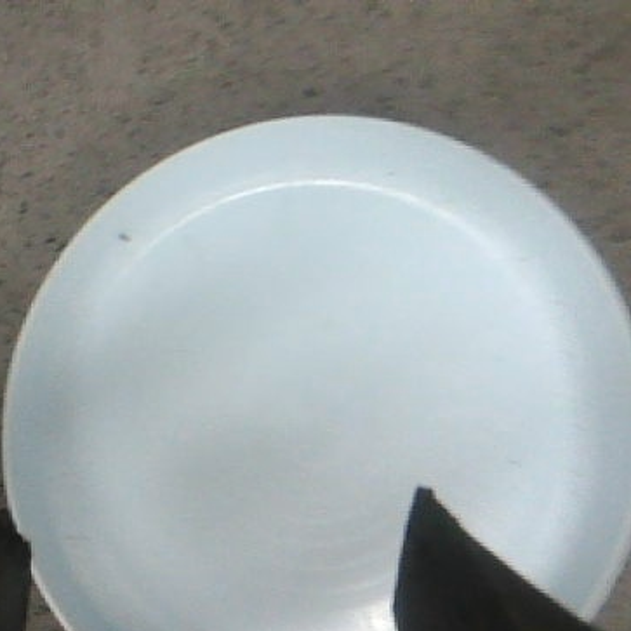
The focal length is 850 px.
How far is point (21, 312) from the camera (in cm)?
26.9
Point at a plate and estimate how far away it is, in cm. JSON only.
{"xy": [329, 313], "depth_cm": 26.7}
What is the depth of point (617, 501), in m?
0.246
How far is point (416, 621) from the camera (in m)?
0.111
